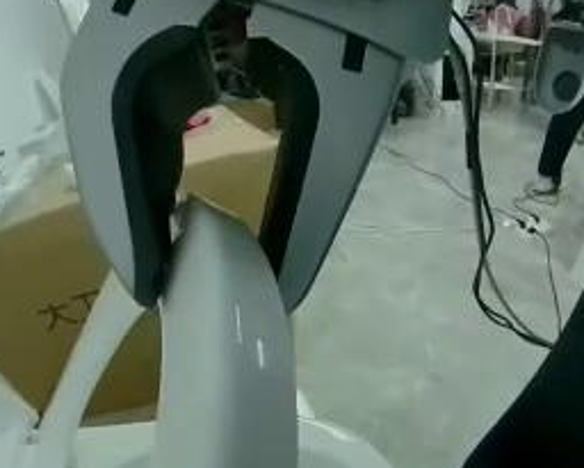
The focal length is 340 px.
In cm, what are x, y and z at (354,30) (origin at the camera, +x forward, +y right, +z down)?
(10.1, 2.0, -5.8)

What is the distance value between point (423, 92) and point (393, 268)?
2.574 meters

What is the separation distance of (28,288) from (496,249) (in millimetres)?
1780

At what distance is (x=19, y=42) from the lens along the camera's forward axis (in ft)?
4.972

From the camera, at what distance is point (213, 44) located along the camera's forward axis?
0.369ft

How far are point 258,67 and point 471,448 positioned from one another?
97.8cm

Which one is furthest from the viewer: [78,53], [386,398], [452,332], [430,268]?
[430,268]

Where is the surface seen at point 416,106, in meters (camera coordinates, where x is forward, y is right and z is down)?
(3.389, 1.177, -1.210)

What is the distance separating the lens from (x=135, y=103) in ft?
0.344

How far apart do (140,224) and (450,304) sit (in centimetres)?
128.7

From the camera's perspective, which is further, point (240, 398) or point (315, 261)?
point (315, 261)

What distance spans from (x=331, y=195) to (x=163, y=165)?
2.52 inches

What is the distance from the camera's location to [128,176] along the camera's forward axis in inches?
4.02

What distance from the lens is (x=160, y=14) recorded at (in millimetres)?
96

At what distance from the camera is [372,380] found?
93.4 centimetres

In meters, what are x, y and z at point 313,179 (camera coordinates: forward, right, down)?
(0.107, 0.006, -0.016)

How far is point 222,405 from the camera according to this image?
65mm

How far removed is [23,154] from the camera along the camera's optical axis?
98.5cm

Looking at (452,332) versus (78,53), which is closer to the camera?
(78,53)

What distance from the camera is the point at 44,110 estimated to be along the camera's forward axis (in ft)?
5.476

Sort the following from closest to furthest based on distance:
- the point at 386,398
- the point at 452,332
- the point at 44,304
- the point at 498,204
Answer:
the point at 44,304 < the point at 386,398 < the point at 452,332 < the point at 498,204

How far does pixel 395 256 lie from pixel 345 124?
143.3 cm
